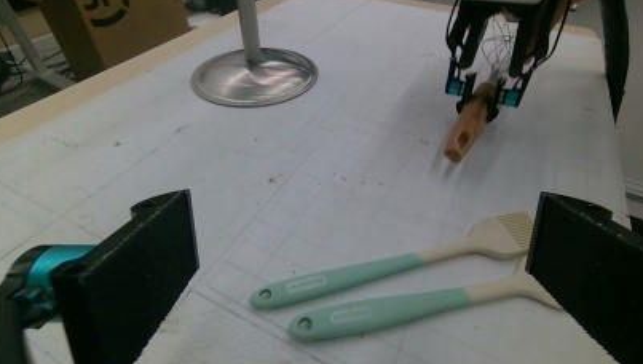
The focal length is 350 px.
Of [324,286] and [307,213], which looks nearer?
[324,286]

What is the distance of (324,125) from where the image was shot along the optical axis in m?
0.34

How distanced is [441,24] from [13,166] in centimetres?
56.5

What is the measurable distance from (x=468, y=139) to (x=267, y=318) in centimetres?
22.3

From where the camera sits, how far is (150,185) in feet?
0.92

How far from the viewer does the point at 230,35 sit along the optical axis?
0.51 meters

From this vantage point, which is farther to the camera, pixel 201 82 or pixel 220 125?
pixel 201 82

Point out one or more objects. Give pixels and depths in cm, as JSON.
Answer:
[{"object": "spatula", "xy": [388, 310], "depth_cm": 20.0}, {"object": "brush", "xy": [372, 273], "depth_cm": 21.8}]

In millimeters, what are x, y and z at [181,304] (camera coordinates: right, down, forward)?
(-83, 72, 205)

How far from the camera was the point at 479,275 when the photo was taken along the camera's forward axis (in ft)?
0.72

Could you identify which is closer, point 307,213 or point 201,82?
point 307,213

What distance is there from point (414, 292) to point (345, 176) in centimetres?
11.2

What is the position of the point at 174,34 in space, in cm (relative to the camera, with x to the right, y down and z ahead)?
(-69.3, -69.7, 164.5)

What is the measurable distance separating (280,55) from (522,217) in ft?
1.11

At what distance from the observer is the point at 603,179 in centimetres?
28.5

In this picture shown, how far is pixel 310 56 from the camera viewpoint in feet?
1.49

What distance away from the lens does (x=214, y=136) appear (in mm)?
328

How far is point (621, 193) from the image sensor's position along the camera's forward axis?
0.27 m
